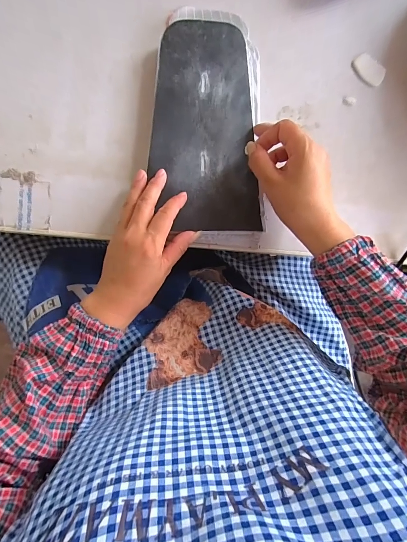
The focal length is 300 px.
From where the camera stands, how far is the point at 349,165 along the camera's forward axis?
390 mm

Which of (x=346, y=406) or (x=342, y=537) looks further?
(x=346, y=406)

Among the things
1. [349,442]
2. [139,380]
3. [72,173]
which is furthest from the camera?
[72,173]

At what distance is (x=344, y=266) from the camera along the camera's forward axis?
0.29 metres

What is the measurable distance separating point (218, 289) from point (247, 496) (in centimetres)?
24.8

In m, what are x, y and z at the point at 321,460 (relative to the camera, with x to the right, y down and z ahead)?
(0.075, 0.121, 0.190)

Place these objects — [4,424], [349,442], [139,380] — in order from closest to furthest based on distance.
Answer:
[349,442] → [4,424] → [139,380]

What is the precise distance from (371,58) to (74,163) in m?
0.40

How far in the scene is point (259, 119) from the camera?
1.235 feet

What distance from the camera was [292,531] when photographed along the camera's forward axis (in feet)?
0.52

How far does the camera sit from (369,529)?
15.2cm

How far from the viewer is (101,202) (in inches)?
14.28

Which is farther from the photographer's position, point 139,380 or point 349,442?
point 139,380

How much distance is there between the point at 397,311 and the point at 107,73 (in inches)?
16.49

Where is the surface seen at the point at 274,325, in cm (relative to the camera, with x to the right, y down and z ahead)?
(8.3, 6.3, 34.4)

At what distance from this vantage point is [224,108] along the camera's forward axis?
0.35m

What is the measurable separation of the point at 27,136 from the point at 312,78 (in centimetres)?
36.6

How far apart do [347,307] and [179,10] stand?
0.41 metres

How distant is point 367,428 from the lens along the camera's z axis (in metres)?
0.22

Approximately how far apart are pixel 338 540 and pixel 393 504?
0.120 feet

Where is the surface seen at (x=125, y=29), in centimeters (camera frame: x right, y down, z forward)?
(-9.6, -29.9, 36.7)

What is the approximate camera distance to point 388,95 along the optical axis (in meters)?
0.38

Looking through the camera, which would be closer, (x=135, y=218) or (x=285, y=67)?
(x=135, y=218)
